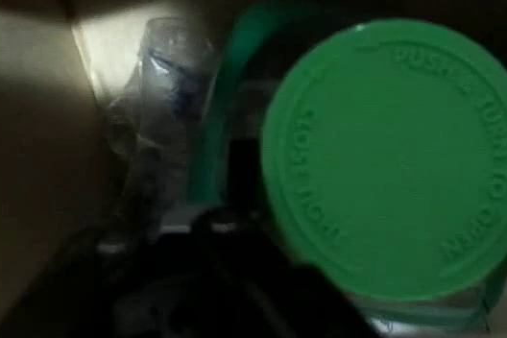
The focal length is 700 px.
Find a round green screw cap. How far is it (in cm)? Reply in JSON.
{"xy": [398, 134], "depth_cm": 14.5}
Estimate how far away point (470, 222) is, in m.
0.144
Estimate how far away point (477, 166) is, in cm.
14.5
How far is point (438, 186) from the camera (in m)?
0.144
